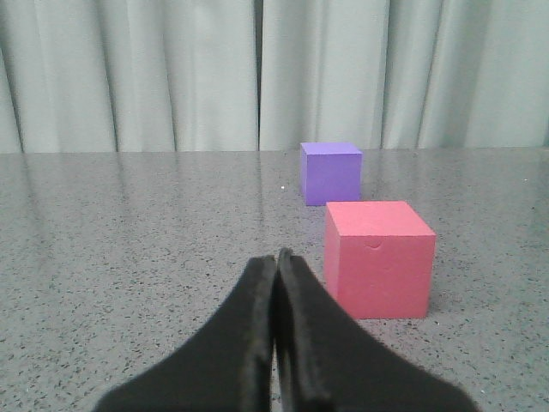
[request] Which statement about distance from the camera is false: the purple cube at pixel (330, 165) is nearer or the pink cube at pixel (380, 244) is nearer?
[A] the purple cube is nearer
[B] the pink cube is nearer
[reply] A
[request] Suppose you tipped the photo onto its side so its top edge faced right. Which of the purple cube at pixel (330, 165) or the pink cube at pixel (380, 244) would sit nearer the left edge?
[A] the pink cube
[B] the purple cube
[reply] A
